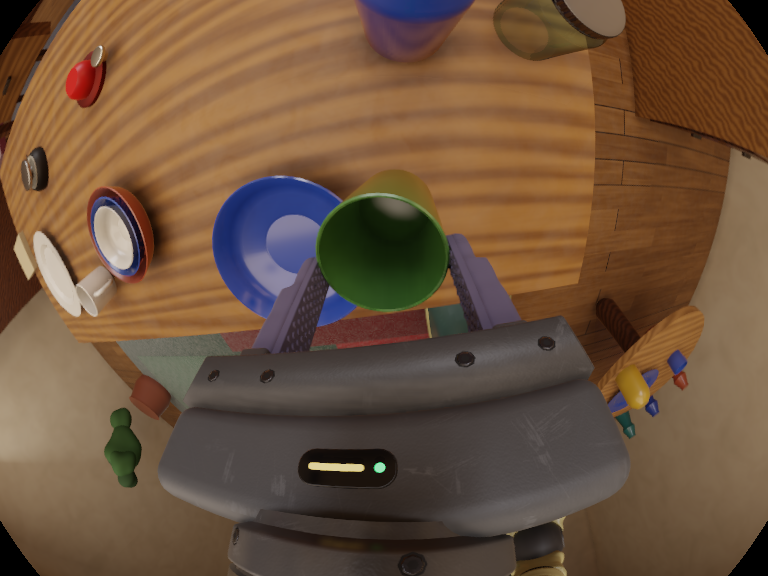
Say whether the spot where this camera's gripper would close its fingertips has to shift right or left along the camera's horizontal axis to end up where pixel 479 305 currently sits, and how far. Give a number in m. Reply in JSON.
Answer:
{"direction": "right", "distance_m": 0.033}

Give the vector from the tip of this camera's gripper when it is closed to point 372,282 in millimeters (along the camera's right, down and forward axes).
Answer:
(-8, 12, 23)

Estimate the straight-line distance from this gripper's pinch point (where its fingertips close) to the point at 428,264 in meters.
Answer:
0.031

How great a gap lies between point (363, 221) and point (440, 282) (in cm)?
9.9

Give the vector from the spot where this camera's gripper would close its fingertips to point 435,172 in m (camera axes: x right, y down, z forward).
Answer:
(0.063, -0.126, 0.156)

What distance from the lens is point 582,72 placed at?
0.204m

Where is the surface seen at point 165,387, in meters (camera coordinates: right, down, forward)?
(-2.325, 1.059, 2.080)

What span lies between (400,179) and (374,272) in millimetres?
64

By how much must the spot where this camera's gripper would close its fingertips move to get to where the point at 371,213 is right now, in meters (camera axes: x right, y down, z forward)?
(-0.010, -0.043, 0.056)

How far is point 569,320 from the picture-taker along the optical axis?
1.424 meters

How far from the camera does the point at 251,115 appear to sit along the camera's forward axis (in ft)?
0.860

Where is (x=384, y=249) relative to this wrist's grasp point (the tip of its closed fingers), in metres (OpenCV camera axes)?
(0.000, -0.014, 0.056)

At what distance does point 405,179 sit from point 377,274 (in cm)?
6.5

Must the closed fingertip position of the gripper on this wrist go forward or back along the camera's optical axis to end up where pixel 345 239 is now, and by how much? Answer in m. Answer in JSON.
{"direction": "forward", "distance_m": 0.026}

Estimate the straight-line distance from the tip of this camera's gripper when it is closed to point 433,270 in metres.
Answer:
0.029

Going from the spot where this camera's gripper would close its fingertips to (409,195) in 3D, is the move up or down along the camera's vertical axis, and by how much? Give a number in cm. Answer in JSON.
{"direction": "up", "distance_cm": 2.9}

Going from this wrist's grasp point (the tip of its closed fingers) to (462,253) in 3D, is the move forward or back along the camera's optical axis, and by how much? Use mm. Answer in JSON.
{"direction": "back", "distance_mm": 30}

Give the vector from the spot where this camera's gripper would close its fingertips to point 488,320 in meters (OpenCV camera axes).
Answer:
(0.034, 0.026, -0.068)

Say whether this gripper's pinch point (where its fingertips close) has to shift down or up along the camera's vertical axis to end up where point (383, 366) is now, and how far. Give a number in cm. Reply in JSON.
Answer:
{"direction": "down", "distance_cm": 3.4}

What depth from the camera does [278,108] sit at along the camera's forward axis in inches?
10.24
